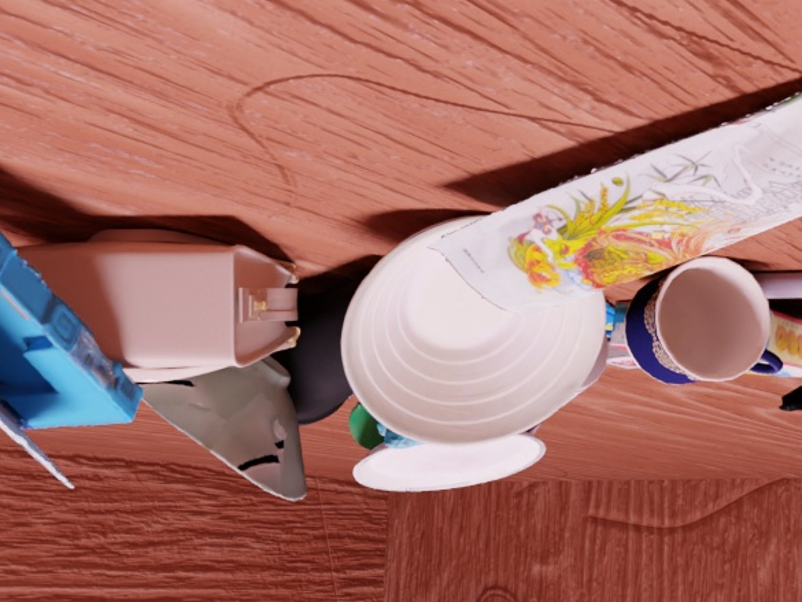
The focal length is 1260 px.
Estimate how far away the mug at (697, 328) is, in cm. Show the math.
Edge pixels: (625, 320), (771, 320)
True span: about 10.5 cm
Span in the image = 771 - 625 = 146 px
Depth = focal length * true span / span in the image = 1260 * 10.5 / 146 = 90.6 cm
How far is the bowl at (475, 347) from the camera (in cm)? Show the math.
Edge pixels: (341, 330), (603, 330)
True span: about 17.6 cm
Span in the image = 603 - 341 = 262 px
Depth = focal length * true span / span in the image = 1260 * 17.6 / 262 = 84.6 cm
